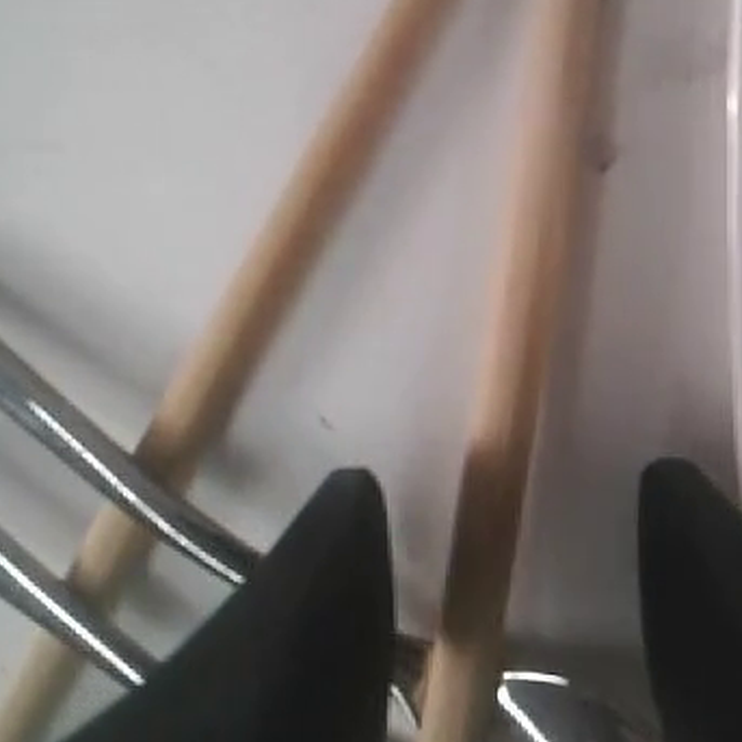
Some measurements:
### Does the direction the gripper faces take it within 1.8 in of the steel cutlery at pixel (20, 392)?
no

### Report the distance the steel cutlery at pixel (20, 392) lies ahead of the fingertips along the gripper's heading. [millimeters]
29 mm

